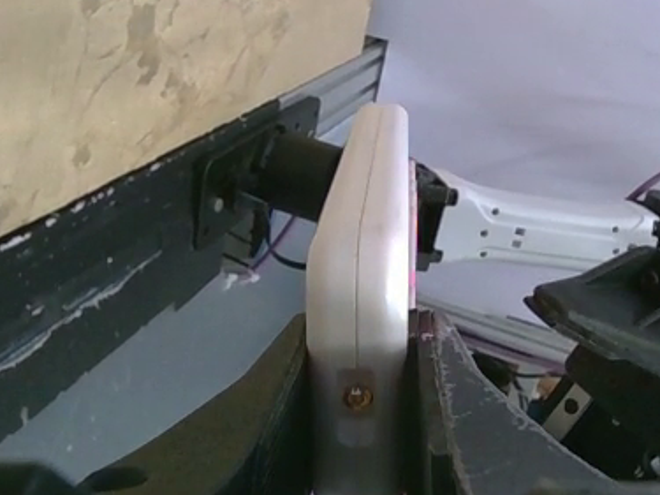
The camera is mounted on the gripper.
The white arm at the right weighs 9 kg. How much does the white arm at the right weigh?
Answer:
9 kg
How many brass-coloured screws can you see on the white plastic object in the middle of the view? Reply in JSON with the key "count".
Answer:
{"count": 1}
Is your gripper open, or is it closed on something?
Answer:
Your gripper is closed on something.
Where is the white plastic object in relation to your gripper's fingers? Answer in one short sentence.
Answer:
The white plastic object is between your gripper's two dark fingers.
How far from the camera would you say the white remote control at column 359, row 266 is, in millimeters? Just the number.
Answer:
119
